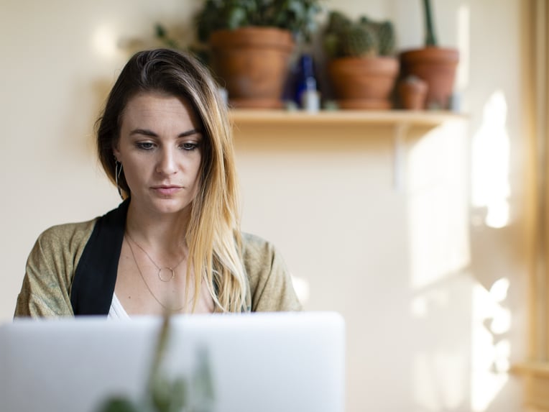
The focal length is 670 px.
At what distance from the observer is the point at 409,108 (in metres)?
2.45

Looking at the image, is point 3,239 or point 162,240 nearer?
point 162,240

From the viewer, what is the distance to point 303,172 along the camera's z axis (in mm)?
2549

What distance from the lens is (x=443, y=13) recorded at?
2577 mm

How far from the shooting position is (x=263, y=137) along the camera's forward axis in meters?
2.53

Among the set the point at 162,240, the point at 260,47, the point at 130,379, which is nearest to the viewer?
the point at 130,379

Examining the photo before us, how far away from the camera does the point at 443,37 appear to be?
2.58 metres

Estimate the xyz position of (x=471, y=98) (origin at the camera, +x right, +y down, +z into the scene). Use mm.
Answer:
(768, -418, 2595)

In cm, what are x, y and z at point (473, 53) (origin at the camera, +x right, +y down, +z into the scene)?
(78, -60, 260)

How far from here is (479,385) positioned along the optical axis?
2631 mm

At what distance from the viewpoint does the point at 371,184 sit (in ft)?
8.43

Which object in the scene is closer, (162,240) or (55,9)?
(162,240)

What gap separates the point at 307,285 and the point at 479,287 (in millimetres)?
687

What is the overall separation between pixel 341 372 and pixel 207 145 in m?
0.70

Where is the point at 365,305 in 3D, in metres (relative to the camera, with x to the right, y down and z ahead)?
(0.35, 0.38, 2.58)

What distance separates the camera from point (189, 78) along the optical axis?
4.58 feet

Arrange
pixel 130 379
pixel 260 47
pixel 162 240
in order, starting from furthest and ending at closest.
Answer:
pixel 260 47 > pixel 162 240 > pixel 130 379

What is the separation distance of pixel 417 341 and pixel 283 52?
1.22m

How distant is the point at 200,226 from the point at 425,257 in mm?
1371

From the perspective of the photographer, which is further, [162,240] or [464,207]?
[464,207]

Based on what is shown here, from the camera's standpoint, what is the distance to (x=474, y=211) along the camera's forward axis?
103 inches

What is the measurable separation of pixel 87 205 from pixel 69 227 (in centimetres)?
102

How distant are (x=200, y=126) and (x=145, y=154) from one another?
13 cm
